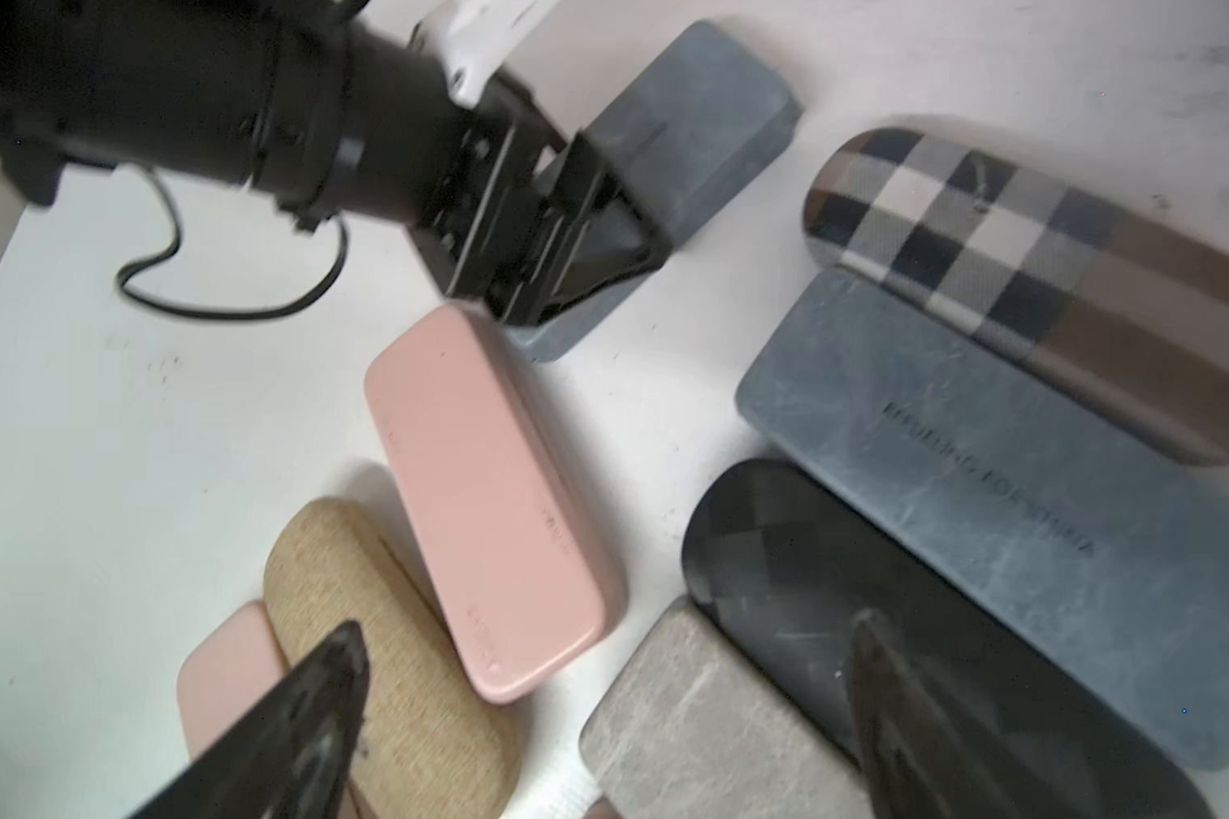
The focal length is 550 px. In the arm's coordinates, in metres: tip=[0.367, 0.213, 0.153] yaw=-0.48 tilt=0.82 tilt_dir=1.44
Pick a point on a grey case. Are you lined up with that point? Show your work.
Grey case: pixel (1183, 605)
Spot straight below the gripper: (701, 583)
Gap right in the image ~ 0.136 m
Gap up in the image ~ 0.000 m
Image right, in the arm's axes = (cos(yaw), sin(yaw)) = (cos(-0.48), sin(-0.48)) = (0.887, -0.462)
Image up, in the arm's axes = (-sin(yaw), cos(yaw)) = (0.462, 0.887)
Move = gap right * image right + gap up * image up = 0.136 * (0.887, -0.462) + 0.000 * (0.462, 0.887) = (0.121, -0.063) m
New position = tip + move = (0.367, 0.213) + (0.121, -0.063) = (0.488, 0.150) m
Length of the move = sqrt(0.121**2 + (-0.063)**2) = 0.136 m
Lined up (within 0.02 m)? 0.136 >= 0.02, so no
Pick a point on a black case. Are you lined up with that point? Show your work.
Black case: pixel (787, 561)
Spot straight below the gripper: (701, 583)
Gap right in the image ~ 0.031 m
Gap up in the image ~ 0.008 m
Image right, in the arm's axes = (cos(yaw), sin(yaw)) = (cos(-0.48), sin(-0.48)) = (0.887, -0.462)
Image up, in the arm's axes = (-sin(yaw), cos(yaw)) = (0.462, 0.887)
Move = gap right * image right + gap up * image up = 0.031 * (0.887, -0.462) + 0.008 * (0.462, 0.887) = (0.031, -0.007) m
New position = tip + move = (0.367, 0.213) + (0.031, -0.007) = (0.398, 0.206) m
Length of the move = sqrt(0.031**2 + (-0.007)**2) = 0.032 m
Lined up (within 0.02 m)? 0.032 >= 0.02, so no
